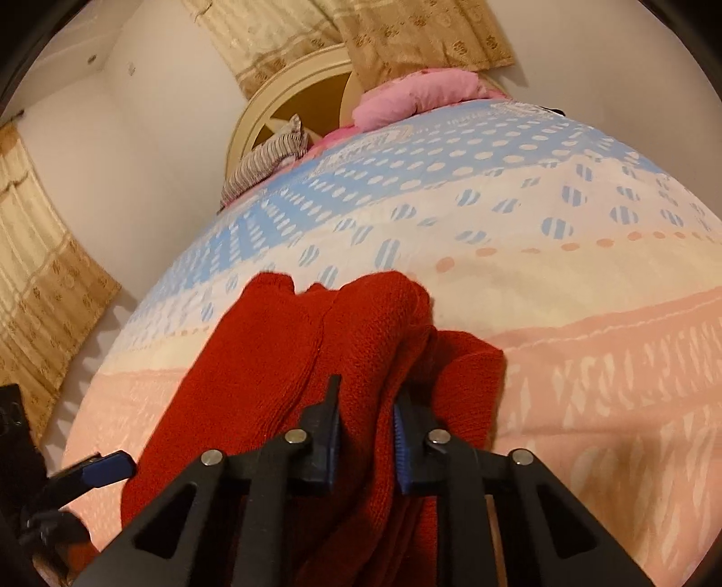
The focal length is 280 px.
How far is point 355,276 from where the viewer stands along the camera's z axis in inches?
9.40

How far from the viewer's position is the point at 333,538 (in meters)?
0.073

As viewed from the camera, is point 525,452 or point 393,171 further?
point 393,171

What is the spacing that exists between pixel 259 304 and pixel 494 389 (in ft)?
0.604

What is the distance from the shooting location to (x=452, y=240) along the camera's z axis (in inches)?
8.31

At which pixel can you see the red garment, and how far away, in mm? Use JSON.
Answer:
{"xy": [270, 361], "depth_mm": 160}

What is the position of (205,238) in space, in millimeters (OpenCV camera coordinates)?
(-637, -293, 958)

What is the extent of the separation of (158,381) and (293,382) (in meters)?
0.322

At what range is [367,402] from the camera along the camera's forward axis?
9.6 centimetres

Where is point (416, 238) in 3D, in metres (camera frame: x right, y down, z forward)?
(0.046, -0.063, 0.233)

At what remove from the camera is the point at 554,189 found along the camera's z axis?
20.0 cm

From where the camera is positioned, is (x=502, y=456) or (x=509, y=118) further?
(x=509, y=118)

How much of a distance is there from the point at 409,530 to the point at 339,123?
66.08 inches

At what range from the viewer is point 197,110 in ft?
4.189

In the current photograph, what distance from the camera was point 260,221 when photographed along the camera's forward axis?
0.596 metres

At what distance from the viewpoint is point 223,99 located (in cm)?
122.2

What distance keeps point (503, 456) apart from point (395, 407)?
0.043 meters

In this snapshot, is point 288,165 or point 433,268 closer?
point 433,268
